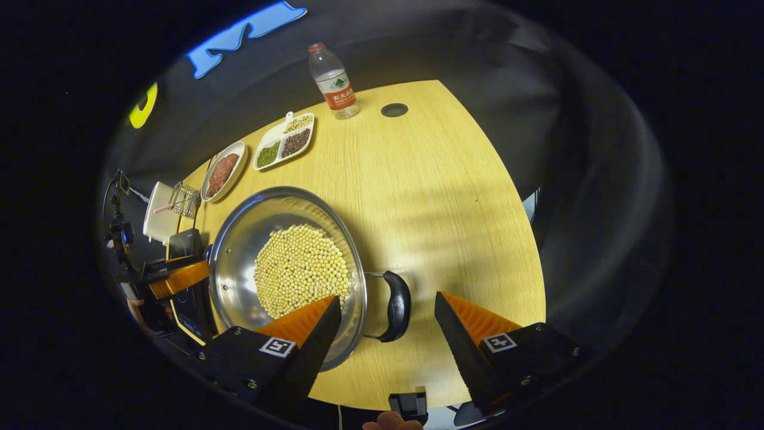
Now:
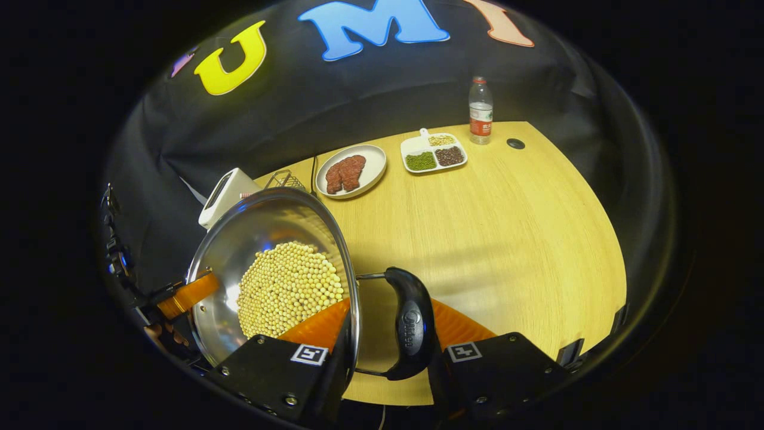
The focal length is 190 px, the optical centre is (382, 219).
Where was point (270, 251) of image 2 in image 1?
[283, 232]
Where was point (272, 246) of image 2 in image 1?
[284, 228]
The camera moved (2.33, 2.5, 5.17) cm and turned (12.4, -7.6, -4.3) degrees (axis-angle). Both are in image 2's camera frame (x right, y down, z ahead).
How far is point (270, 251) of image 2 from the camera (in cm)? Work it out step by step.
In image 1: (283, 232)
Lens distortion: too large to triangulate
Depth ≈ 22.1 cm
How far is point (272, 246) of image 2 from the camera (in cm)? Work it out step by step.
In image 1: (284, 228)
Lens distortion: too large to triangulate
Depth ≈ 22.3 cm
